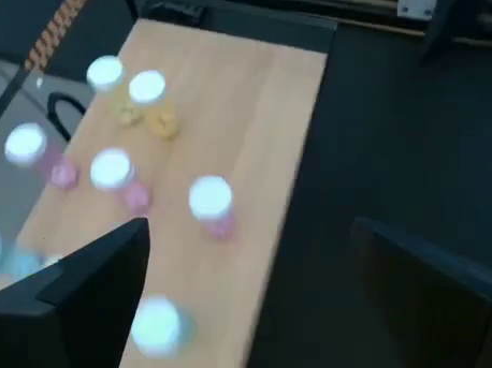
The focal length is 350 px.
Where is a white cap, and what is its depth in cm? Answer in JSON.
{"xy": [27, 141], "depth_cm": 24.0}
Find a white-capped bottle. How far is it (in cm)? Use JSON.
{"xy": [150, 101], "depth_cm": 24.6}
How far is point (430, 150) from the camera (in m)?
0.431
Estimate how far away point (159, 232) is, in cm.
26.9
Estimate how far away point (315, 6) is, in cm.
53.3
